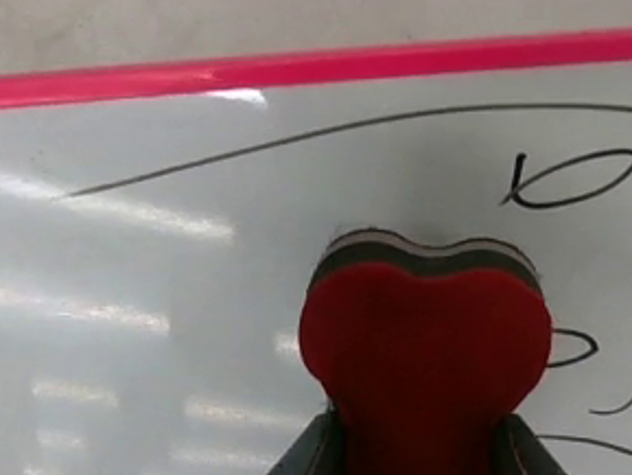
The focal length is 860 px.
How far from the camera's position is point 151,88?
0.177 metres

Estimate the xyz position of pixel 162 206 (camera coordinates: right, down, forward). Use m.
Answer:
(-0.031, -0.006, 0.186)

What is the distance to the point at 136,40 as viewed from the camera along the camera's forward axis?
0.388 m

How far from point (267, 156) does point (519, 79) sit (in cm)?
5.3

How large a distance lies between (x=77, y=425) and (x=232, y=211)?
0.068 metres

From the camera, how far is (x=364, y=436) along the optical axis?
0.136 meters

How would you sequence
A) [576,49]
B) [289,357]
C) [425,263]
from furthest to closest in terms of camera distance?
[289,357]
[576,49]
[425,263]

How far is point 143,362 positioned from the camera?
0.657ft

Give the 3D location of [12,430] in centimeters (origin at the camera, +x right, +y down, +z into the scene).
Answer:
(-7.2, 4.6, 20.9)

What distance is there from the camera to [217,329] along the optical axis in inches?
7.72

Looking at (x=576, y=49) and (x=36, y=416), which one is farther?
(x=36, y=416)

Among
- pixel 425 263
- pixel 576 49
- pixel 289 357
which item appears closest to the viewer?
pixel 425 263

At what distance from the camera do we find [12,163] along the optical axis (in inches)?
7.21

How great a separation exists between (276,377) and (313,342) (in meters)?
0.071

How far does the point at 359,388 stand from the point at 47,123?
0.289 feet

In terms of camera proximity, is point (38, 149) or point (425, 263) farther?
point (38, 149)

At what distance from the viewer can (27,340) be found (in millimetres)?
199

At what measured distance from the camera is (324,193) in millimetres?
183

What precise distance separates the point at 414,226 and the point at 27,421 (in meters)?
0.103

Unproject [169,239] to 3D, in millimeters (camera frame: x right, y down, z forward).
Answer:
(-31, 1, 188)

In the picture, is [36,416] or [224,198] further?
[36,416]

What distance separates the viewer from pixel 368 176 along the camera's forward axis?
0.593 ft

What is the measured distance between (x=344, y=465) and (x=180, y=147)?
80 mm
